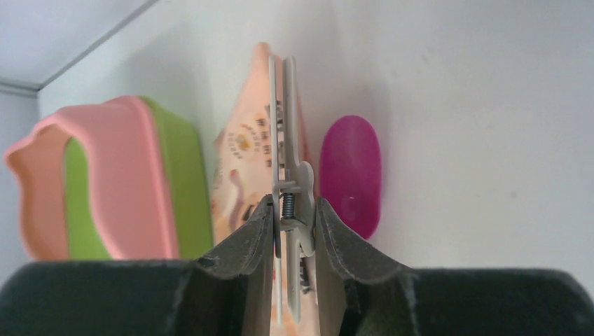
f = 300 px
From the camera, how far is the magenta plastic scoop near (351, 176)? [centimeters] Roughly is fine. It's 30 cm away.
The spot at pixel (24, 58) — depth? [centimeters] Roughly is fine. 66 cm.
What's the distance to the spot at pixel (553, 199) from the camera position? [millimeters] About 240 mm from the camera.
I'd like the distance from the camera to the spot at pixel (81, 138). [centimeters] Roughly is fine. 32 cm, roughly.
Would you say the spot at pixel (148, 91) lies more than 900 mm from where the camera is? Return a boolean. False
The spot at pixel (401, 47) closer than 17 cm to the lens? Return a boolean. False
